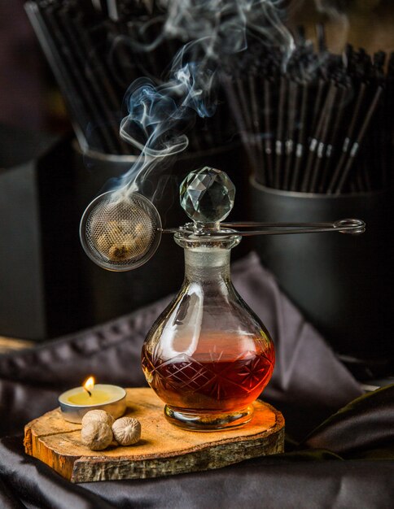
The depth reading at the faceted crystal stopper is 688 millimetres.
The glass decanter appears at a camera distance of 704 millimetres.
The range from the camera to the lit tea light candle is 736 millimetres.
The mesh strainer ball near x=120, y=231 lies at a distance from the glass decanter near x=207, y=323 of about 74 millimetres.
